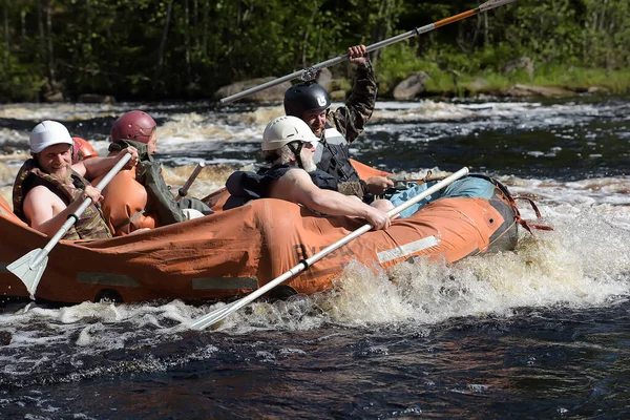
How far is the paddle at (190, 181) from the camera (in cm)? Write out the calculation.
Edge pixels: (203, 160), (177, 200)
Actual span ≈ 35.1 cm
Apparent span = √((203 - 177)² + (200 - 160)²) = 48 px
Focal length ≈ 920 px
Distance = focal length × actual span / apparent span = 920 × 35.1 / 48 = 672.8 cm
